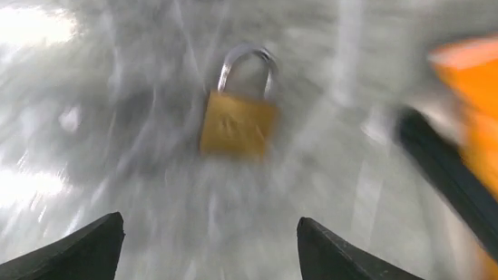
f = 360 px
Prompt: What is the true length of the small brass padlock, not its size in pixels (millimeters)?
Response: 56

